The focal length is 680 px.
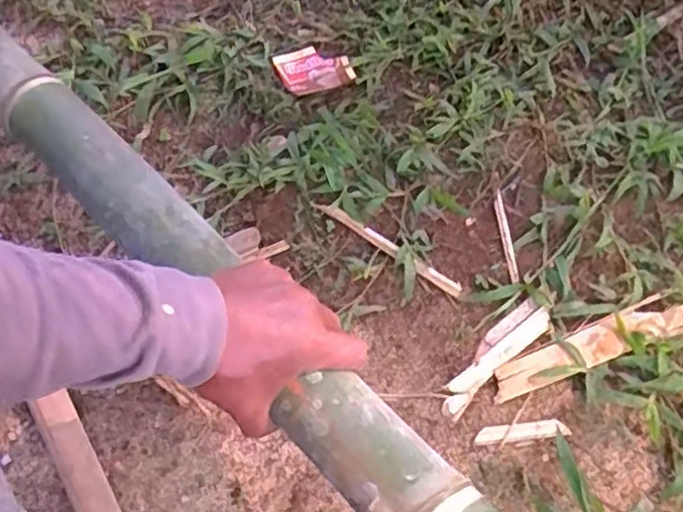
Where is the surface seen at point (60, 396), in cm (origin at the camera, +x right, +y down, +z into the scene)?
(-24.6, 12.3, 58.3)

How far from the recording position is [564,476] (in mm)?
605

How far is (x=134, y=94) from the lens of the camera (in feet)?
2.60

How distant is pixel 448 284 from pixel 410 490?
0.32 meters

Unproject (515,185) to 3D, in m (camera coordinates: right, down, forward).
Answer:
(0.193, -0.078, 0.764)

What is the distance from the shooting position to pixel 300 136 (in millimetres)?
767

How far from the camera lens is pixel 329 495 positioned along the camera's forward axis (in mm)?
585

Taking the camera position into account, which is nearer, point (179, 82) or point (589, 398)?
point (589, 398)

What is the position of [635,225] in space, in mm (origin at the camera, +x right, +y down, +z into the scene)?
(316, -33, 745)

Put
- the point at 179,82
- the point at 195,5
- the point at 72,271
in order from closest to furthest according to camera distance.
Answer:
the point at 72,271 → the point at 179,82 → the point at 195,5

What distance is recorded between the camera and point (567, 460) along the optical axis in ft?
1.96

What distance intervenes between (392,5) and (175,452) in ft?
2.07

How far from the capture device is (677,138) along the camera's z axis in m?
0.76

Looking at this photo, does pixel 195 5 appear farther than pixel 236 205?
Yes

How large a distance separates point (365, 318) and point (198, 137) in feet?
0.97

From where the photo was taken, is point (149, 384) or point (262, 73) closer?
point (149, 384)

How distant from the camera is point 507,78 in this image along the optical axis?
2.737 feet

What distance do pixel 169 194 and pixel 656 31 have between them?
69.9cm

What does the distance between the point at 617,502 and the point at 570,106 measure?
0.45 m

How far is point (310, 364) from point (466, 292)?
0.972 ft

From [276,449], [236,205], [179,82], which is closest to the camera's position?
[276,449]

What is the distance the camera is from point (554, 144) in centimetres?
79.3

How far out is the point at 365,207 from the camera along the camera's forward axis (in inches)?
28.43
